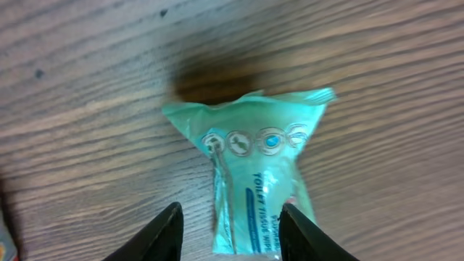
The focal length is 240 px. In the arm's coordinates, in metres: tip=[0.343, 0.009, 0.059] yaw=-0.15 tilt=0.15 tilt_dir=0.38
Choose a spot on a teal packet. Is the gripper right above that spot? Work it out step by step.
Teal packet: pixel (250, 131)
Where the gripper would land: (222, 180)
Gap right in the picture ≈ 0.013 m
Gap up in the picture ≈ 0.025 m
Picture right, in the arm's axes = (cos(yaw), sin(yaw)) = (cos(-0.15), sin(-0.15)) = (0.989, -0.149)
Picture up, in the arm's axes = (-sin(yaw), cos(yaw)) = (0.149, 0.989)
Move = gap right × picture right + gap up × picture up = 0.013 × (0.989, -0.149) + 0.025 × (0.149, 0.989) = (0.017, 0.023) m
Target = tip + move = (0.343, 0.009) + (0.017, 0.023) = (0.360, 0.032) m
Distance to move = √(0.017² + 0.023²) = 0.029 m
Lined up (within 0.02 m)? 0.029 ≥ 0.02, so no
